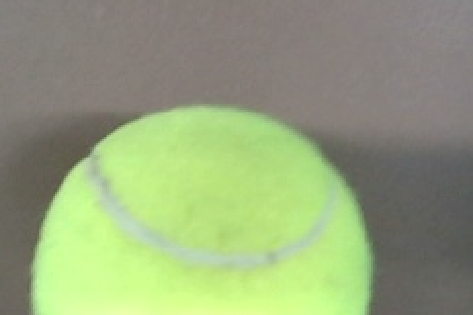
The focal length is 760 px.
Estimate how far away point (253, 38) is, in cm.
18.5
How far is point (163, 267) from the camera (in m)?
0.135
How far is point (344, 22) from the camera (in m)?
0.189
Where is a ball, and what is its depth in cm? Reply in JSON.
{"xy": [202, 278], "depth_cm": 13.5}
